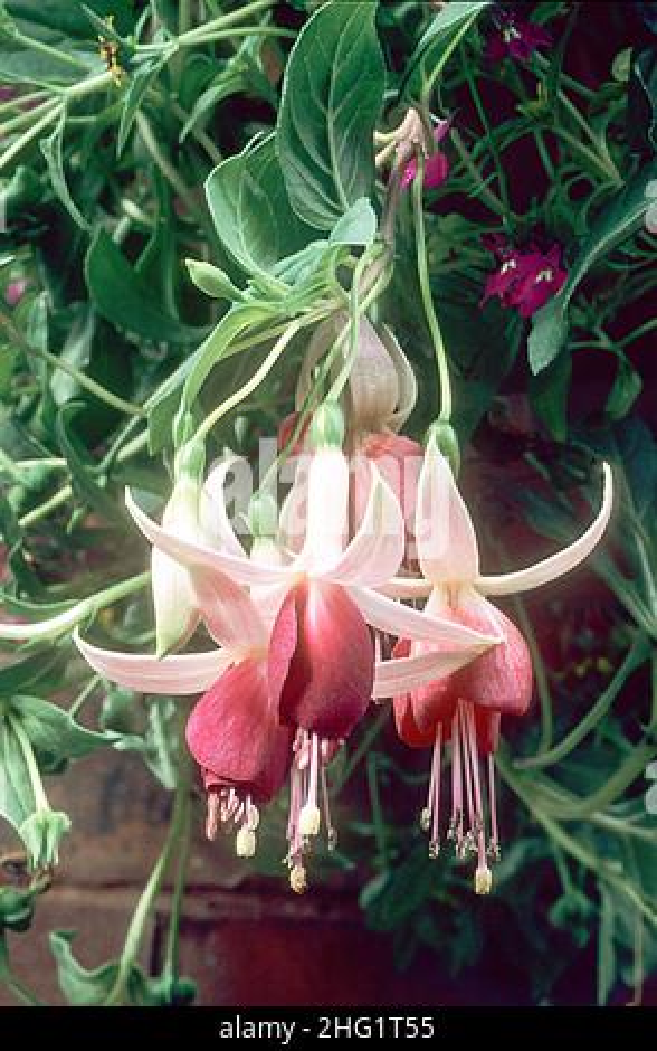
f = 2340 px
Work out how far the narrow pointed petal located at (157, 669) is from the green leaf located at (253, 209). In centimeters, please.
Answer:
7.5
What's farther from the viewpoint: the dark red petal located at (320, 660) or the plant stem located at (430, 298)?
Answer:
plant stem
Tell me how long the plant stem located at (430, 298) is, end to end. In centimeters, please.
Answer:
4.1
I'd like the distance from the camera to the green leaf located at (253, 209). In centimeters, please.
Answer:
36.5
